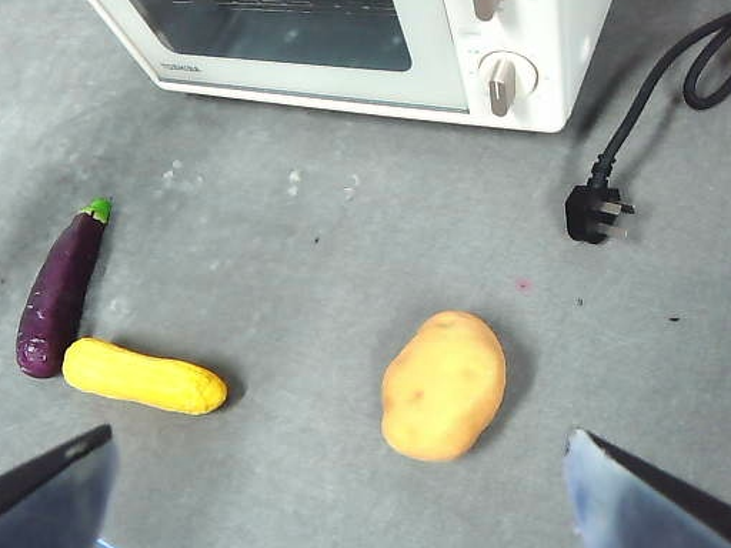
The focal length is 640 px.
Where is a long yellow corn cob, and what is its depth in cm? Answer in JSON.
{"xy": [144, 376], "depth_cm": 44.4}
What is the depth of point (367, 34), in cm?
42.1
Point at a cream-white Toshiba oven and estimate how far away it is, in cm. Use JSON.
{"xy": [361, 36], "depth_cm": 42.4}
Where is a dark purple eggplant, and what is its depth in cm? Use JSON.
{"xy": [59, 293], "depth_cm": 51.2}
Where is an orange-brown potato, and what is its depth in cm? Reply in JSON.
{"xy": [446, 384], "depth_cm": 35.3}
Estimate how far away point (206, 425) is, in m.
0.46
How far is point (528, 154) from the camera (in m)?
0.47
